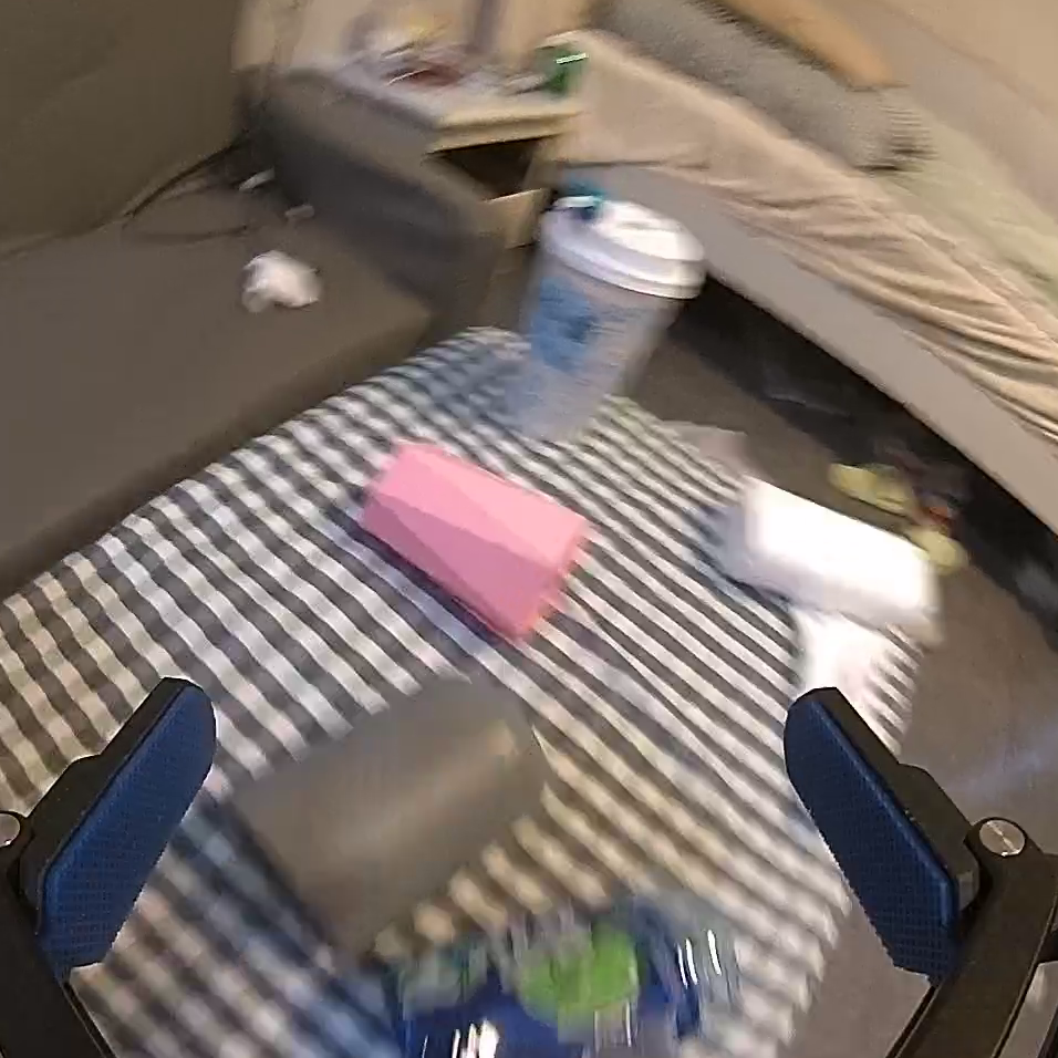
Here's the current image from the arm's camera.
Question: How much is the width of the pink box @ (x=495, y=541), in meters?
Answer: Probably around 0.055 m.

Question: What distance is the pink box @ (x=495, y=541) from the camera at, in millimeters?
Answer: 296 mm.

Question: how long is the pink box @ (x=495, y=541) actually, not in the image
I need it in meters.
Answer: I'd say 0.098 m.

